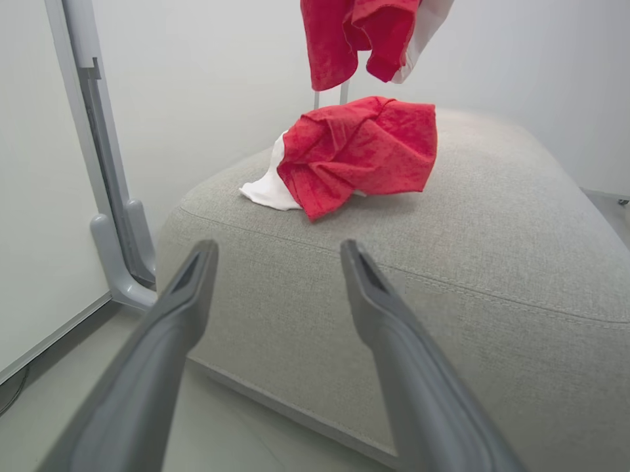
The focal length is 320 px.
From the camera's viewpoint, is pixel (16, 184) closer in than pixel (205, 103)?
Yes
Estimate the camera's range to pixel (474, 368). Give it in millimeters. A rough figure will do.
281 mm
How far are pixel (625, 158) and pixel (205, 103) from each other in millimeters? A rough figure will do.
1348 mm
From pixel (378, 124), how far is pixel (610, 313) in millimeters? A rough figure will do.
262 mm
